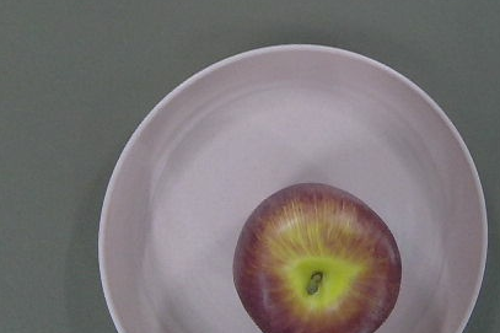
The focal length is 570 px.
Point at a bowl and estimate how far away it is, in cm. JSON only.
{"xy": [270, 118], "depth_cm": 31.7}
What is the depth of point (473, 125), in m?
0.339
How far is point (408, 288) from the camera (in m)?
0.319
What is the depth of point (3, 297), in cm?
29.6
